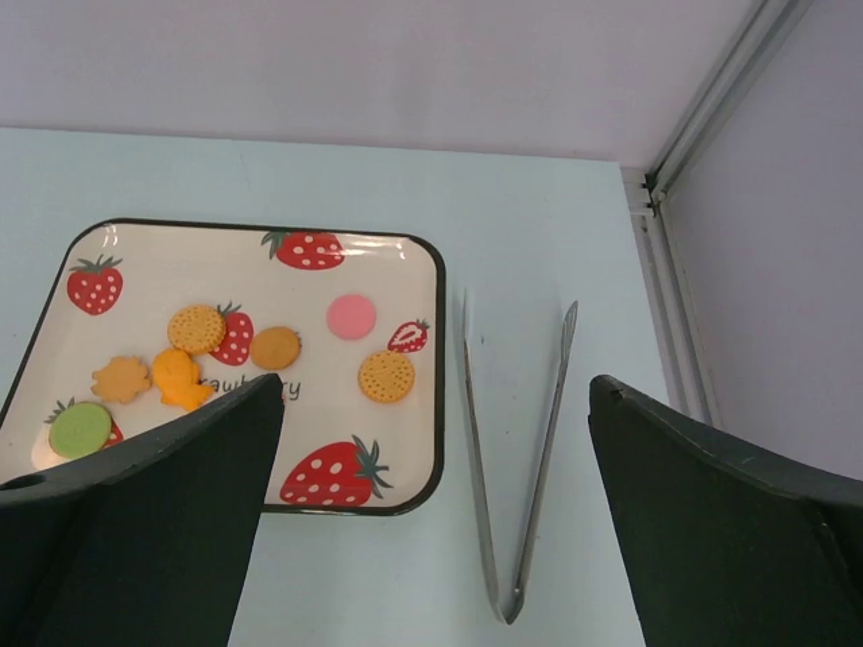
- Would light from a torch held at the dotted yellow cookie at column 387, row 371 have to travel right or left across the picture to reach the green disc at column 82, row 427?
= left
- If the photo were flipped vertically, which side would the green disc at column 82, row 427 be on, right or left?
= left
